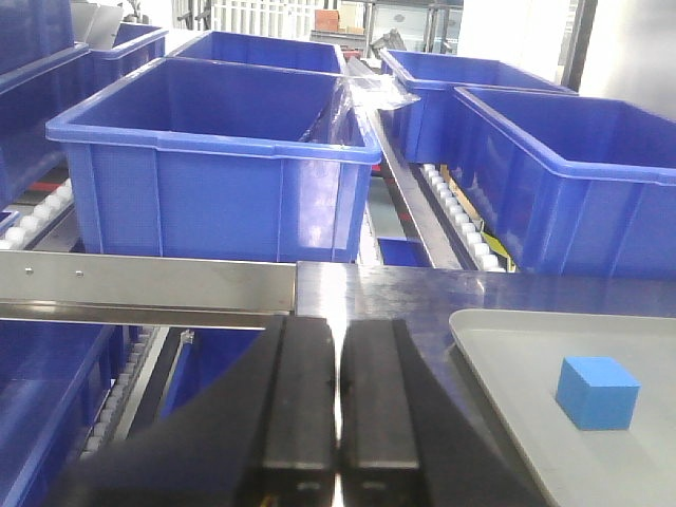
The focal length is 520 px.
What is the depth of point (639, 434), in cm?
34.6
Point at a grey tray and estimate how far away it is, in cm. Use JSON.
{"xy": [514, 351], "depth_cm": 43.3}
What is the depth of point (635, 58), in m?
1.187
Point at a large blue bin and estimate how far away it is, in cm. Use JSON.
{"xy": [424, 127], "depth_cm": 103.2}
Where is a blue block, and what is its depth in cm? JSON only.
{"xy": [597, 391], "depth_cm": 33.5}
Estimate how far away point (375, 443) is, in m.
0.077
